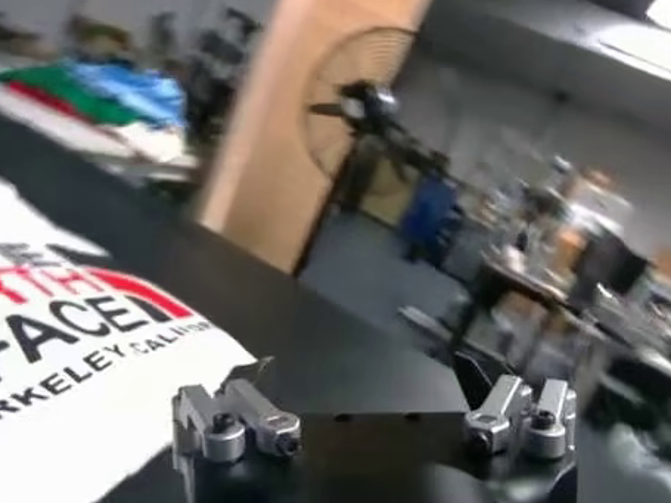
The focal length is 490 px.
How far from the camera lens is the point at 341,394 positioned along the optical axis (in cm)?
34.7

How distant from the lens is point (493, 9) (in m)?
4.579

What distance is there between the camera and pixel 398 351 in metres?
0.464

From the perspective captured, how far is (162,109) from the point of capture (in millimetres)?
994

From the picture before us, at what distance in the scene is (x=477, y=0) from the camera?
460.9 cm

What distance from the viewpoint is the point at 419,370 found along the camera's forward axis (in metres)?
0.446
